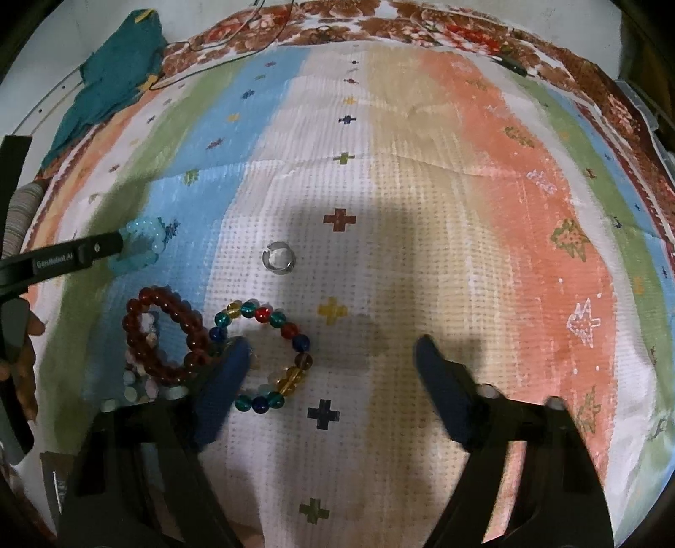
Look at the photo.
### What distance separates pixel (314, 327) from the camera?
Approximately 139 millimetres

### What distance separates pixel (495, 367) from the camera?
Approximately 121 millimetres

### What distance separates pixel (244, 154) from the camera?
Approximately 208 millimetres

